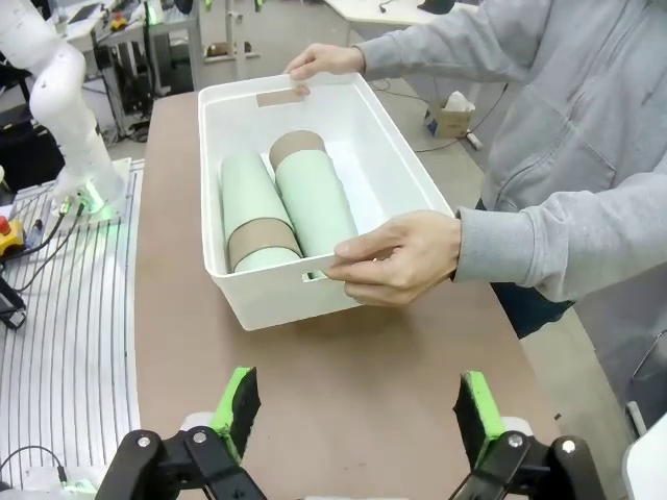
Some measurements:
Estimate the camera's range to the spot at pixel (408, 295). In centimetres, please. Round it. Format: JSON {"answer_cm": 35}
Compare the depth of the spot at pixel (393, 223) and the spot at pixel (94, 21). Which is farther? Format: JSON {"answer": "spot at pixel (94, 21)"}
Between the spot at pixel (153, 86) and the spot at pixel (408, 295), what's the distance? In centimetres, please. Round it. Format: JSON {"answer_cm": 254}
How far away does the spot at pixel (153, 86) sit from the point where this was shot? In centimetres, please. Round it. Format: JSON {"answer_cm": 215}
